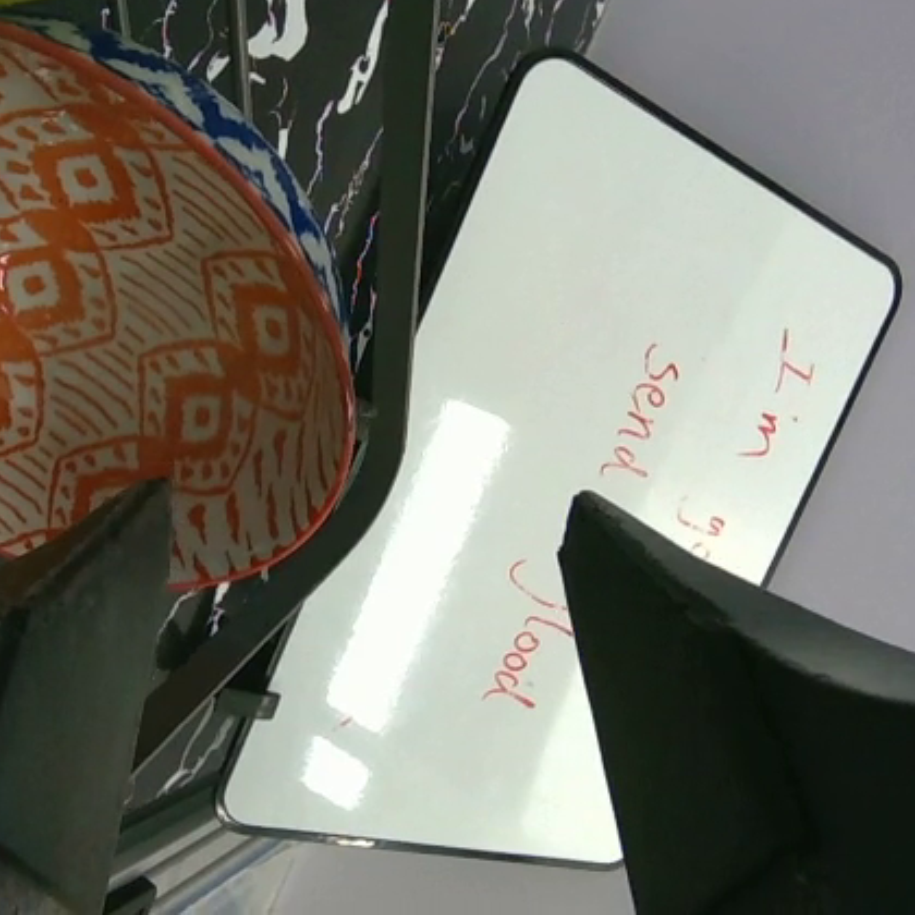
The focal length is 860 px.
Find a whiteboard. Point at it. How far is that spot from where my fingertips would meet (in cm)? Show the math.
Where the fingertips would meet: at (364, 512), depth ~ 14.9 cm
Whiteboard: at (650, 336), depth ~ 45.4 cm
Forward = object depth - fingertip depth = 45.4 - 14.9 = 30.5 cm
Right of the fingertips ~ 14.8 cm
Down from the fingertips ~ -5.4 cm
Distance = sqrt(forward**2 + right**2 + down**2) = sqrt(30.5**2 + 14.8**2 + (-5.4)**2) = 34.3 cm
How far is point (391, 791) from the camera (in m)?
0.464
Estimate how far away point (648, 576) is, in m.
0.105
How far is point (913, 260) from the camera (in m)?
0.515
